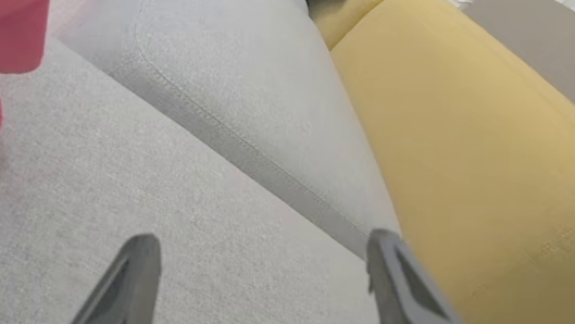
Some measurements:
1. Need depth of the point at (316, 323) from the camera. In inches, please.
Approx. 14.9 in.
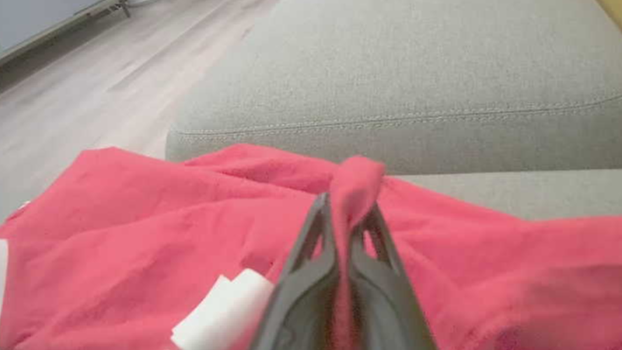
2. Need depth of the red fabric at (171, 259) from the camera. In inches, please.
Approx. 9.1 in.
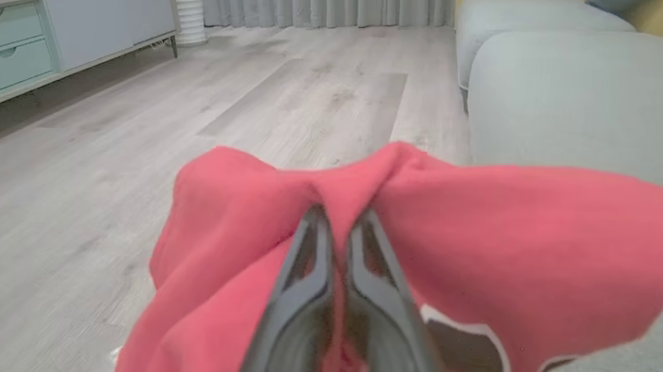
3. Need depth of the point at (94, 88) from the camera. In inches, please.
Approx. 92.4 in.
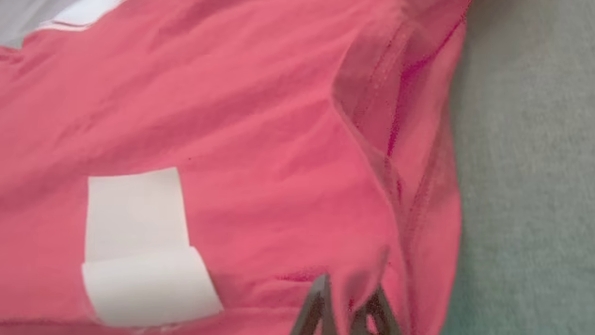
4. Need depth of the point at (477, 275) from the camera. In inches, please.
Approx. 6.2 in.
